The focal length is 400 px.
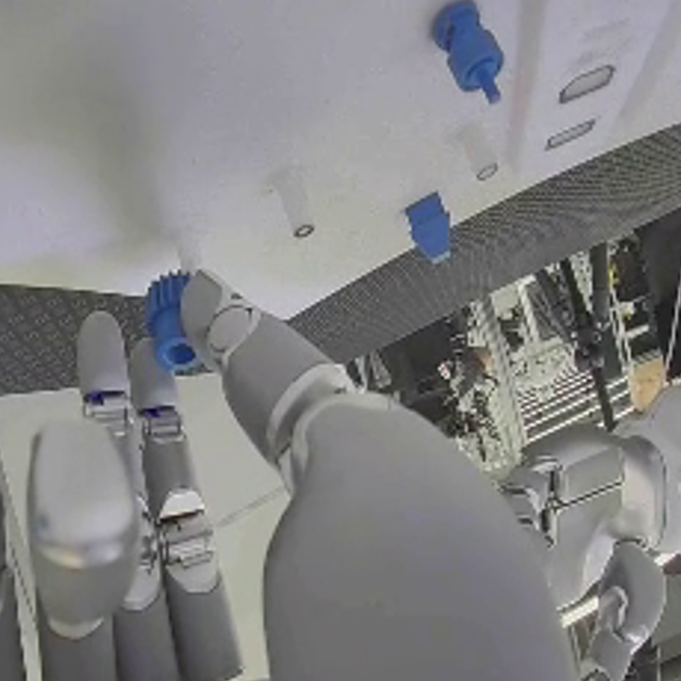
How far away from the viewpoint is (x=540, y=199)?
29.0 cm

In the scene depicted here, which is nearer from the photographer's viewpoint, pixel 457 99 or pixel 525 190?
pixel 457 99

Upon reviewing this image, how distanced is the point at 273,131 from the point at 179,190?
0.106 feet

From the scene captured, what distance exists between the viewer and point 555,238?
1.399ft

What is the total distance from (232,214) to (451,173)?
0.108 metres

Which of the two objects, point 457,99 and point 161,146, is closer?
point 161,146

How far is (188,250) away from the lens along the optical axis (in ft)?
0.495

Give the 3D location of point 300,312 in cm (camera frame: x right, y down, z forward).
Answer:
(-3.1, -1.8, 31.3)

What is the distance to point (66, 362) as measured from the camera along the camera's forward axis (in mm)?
187

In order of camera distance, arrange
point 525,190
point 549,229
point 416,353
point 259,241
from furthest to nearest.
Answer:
point 416,353 → point 549,229 → point 525,190 → point 259,241

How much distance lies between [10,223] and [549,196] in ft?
1.078

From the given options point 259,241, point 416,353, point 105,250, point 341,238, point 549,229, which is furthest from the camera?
point 416,353

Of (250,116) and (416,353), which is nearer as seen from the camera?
(250,116)

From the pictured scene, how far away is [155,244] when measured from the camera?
135mm

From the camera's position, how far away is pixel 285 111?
0.110 m

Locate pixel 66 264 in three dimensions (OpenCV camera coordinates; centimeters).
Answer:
(-9.0, -2.5, 11.4)

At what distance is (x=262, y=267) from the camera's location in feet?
0.657

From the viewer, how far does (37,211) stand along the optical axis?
88 mm

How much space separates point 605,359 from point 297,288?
65.0cm

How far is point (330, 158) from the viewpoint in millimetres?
142

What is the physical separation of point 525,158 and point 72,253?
0.193 metres

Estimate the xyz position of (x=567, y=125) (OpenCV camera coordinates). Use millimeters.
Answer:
(101, -79, 162)

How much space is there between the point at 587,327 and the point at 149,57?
782mm
